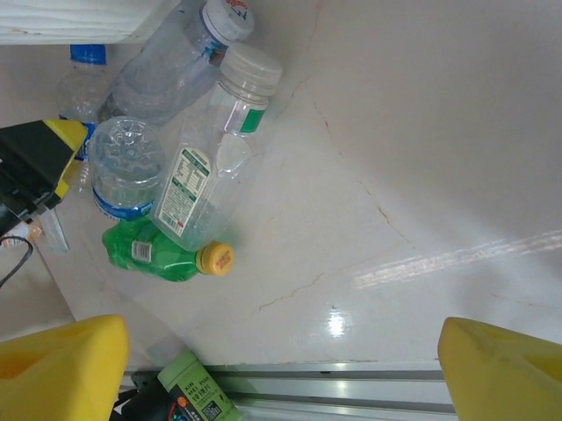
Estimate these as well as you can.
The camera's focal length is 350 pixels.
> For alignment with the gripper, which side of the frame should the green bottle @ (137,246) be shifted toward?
right
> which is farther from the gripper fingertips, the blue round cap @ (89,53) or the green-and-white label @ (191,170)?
blue round cap
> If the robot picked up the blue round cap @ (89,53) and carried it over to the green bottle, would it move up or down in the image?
down
